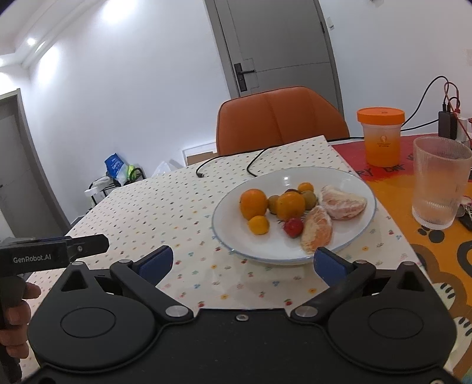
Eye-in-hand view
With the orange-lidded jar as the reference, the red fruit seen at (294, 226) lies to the left in the picture.
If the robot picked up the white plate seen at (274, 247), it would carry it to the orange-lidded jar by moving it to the right in the frame.
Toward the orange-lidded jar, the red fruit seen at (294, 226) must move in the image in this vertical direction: up.
